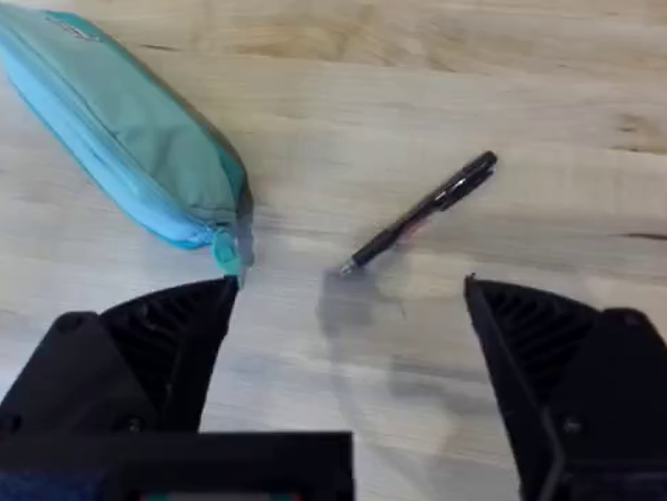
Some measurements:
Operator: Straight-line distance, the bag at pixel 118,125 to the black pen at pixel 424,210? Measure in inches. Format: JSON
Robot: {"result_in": 8.4}
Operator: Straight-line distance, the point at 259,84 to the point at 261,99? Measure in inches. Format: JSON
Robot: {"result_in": 0.5}
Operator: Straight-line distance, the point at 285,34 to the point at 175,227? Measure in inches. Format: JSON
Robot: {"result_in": 6.9}
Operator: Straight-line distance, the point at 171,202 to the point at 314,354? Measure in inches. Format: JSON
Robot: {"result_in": 6.1}
